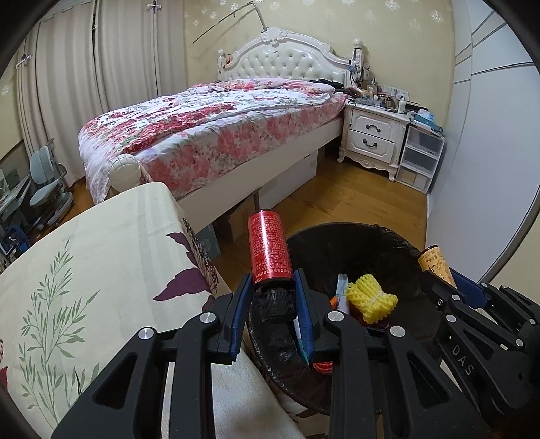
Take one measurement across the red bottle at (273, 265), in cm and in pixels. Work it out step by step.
Actual span ≈ 2.2 cm
Endpoints: (252, 268), (290, 263)
Apparent span = √((290 − 252)² + (268 − 263)²) = 38 px
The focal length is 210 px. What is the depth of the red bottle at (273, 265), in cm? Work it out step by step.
Distance = focal length × actual span ÷ apparent span = 210 × 2.2 ÷ 38 = 12.2 cm
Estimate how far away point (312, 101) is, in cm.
108.3
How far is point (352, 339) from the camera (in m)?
0.061
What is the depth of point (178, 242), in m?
0.203
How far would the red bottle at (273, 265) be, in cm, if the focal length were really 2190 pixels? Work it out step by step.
Distance = focal length × actual span ÷ apparent span = 2190 × 2.2 ÷ 38 = 126.8 cm
